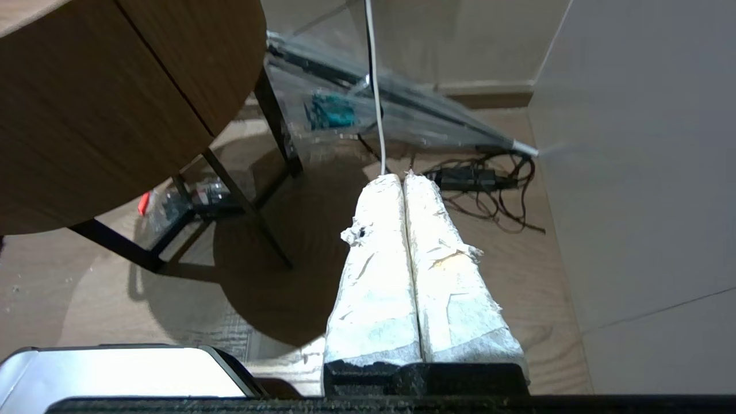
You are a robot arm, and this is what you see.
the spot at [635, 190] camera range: 18.1 inches
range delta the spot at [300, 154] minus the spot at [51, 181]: 22.3 inches
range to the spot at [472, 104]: 32.7 inches
